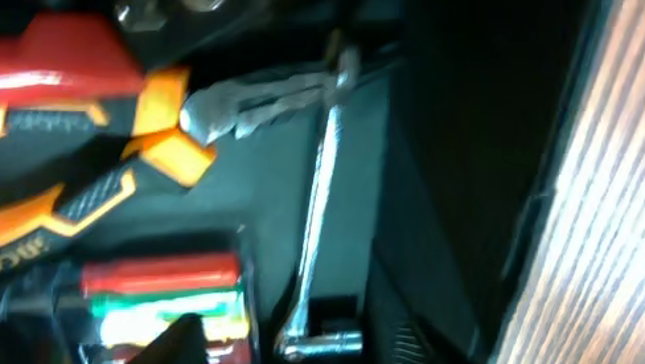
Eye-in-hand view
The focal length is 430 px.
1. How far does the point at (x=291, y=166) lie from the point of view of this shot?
That's 14.6 centimetres.
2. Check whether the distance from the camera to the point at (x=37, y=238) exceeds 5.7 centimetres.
yep
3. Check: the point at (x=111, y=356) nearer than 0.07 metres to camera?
nope
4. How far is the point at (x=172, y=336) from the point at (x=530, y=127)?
~7.3 centimetres
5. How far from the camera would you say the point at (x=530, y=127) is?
The point at (x=530, y=127) sits about 7.4 centimetres away.
